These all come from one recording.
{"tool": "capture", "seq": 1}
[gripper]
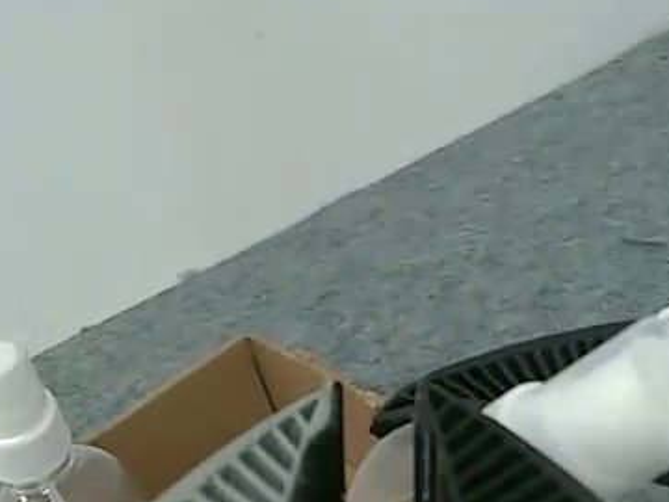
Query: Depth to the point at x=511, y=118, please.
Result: Its depth is about 0.679 meters.
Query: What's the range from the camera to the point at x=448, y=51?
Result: Depth: 0.642 meters.
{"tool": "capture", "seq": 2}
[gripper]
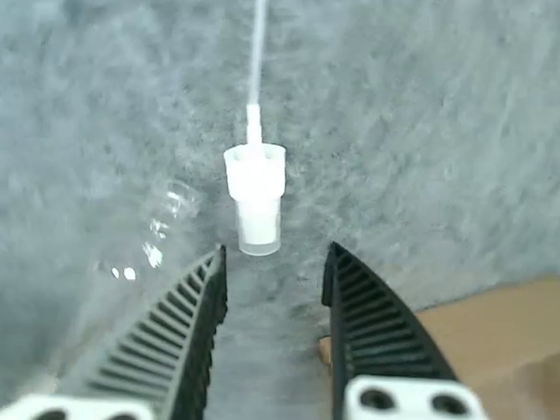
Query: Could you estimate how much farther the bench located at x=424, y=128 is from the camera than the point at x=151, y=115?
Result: Depth difference is 0.034 meters.
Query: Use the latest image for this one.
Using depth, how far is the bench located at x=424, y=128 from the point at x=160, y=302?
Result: Roughly 0.147 meters in a straight line.
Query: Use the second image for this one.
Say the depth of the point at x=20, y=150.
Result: It's 0.157 meters away.
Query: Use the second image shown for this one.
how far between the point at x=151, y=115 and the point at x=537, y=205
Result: About 0.205 meters.
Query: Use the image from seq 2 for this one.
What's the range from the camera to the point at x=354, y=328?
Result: Maybe 0.098 meters.
